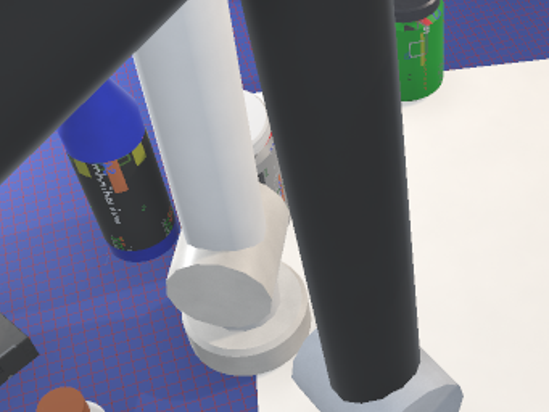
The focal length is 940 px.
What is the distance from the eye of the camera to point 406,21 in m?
0.834

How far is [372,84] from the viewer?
35.6cm

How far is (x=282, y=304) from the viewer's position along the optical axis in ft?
2.364

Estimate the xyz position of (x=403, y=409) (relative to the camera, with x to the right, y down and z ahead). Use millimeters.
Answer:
(72, 114, 516)

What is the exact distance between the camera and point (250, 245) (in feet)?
2.118

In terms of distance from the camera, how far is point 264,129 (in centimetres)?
73.2

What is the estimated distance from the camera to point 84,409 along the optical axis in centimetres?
61.3

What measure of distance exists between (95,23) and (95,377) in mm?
496

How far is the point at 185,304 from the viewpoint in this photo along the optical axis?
2.207 feet

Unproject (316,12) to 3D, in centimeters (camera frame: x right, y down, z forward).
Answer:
(1.5, -6.5, 32.5)

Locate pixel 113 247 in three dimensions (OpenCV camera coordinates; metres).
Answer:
(-0.133, 0.036, 0.812)

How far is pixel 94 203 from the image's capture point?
772 millimetres

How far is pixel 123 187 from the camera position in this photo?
0.750 meters
